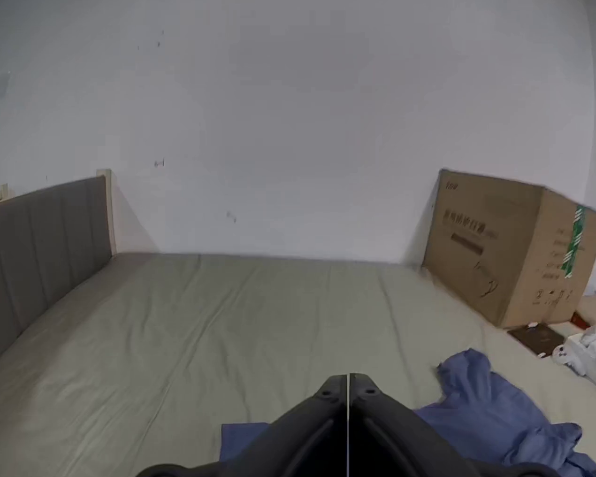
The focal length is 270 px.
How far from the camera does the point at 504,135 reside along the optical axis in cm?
107.1

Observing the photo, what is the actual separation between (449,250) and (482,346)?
53.5 centimetres

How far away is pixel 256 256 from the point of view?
1157 mm

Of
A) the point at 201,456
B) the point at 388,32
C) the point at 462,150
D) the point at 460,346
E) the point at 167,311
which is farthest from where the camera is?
the point at 462,150

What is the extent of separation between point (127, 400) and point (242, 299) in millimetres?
457

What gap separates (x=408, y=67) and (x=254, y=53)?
66.3 cm

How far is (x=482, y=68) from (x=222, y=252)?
156.7 centimetres

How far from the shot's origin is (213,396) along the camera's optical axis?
1.392 feet

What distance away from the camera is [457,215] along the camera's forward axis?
0.985 m

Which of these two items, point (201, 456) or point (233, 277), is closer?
point (201, 456)

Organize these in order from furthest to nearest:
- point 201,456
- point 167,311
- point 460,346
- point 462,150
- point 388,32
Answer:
1. point 462,150
2. point 388,32
3. point 167,311
4. point 460,346
5. point 201,456

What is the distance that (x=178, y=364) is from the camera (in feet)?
1.620

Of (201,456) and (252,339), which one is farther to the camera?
(252,339)

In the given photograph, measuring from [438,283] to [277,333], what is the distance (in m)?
0.762

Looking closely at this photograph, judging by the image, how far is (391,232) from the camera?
1.193 metres

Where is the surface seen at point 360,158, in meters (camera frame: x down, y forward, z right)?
(-0.345, 1.094, 0.256)

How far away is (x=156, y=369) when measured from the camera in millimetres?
472

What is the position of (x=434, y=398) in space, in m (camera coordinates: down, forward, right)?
(0.321, 0.418, 0.265)

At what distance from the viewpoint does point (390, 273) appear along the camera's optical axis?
3.512ft

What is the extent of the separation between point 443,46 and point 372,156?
69.2cm

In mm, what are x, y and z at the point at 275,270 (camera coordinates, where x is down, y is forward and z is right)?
(121, 1028, -89)

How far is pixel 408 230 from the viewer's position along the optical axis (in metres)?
1.197

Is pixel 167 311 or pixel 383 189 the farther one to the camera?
pixel 383 189
